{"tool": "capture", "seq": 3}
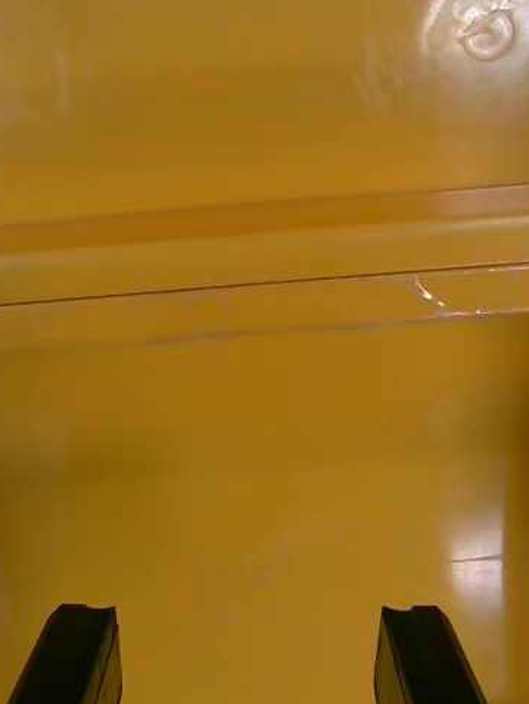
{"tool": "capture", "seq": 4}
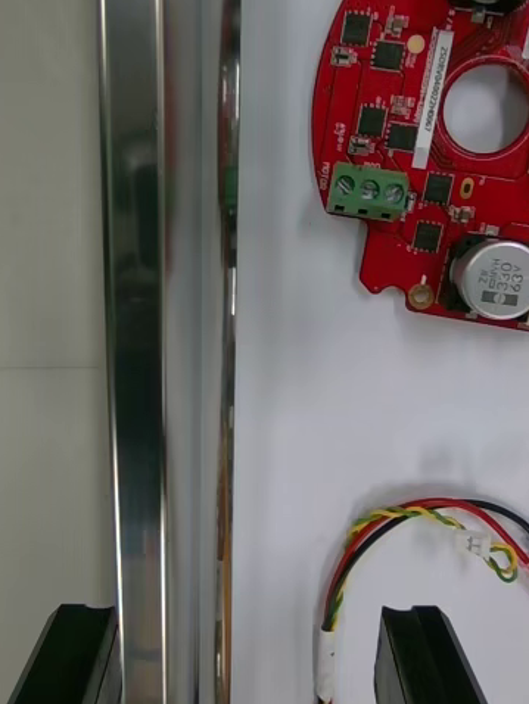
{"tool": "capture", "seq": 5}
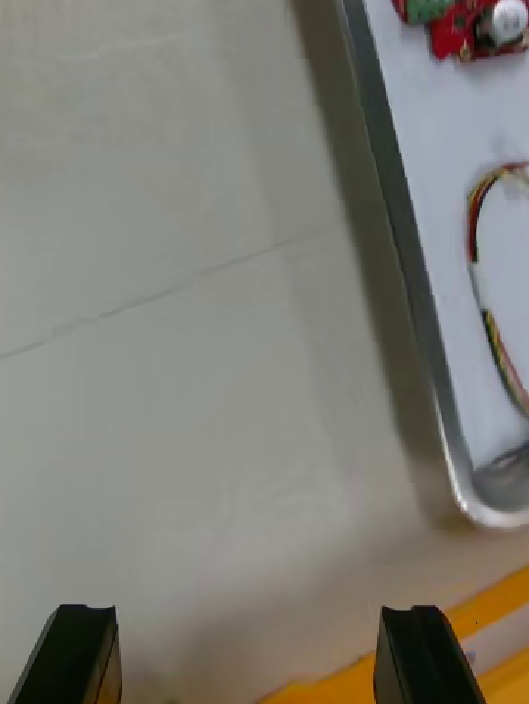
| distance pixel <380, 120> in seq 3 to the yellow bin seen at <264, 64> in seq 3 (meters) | 0.049 |
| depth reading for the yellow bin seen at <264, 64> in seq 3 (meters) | 0.216 |
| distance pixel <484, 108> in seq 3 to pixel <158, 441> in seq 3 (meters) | 0.193 |
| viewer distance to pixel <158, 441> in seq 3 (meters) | 0.261 |
